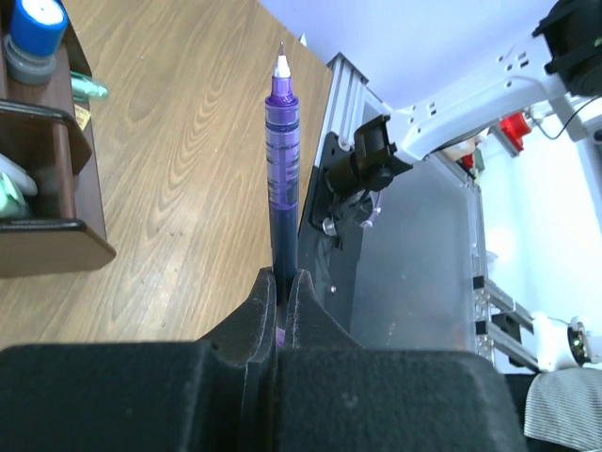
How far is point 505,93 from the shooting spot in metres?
0.397

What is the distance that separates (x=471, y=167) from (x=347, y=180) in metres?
0.680

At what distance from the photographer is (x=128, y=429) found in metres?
0.029

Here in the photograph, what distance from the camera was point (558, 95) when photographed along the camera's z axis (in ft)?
1.237

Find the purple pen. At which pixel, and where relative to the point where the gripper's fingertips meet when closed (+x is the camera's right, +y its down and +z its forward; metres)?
(280, 159), offset (0.000, -0.039, -0.045)

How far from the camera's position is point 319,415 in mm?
30

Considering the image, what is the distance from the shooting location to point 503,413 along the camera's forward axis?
3.0 centimetres

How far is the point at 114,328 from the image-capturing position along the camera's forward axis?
34.3 cm

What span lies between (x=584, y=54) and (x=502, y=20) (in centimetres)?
38.6

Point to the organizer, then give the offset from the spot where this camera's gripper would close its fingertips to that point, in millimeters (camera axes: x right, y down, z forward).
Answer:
(55,247), offset (-162, -7, 99)

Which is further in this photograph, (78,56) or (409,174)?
(409,174)

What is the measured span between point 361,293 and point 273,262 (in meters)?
0.478

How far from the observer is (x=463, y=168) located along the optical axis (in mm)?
1040

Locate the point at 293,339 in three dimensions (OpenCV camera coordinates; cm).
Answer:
(-0.2, 2.4, 8.1)

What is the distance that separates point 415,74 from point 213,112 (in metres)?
0.483

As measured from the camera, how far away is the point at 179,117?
46.0 centimetres

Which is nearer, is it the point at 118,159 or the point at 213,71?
the point at 118,159

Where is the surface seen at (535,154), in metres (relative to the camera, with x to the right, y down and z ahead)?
(1.454, -0.473, 2.284)

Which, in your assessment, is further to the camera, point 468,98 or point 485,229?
point 485,229
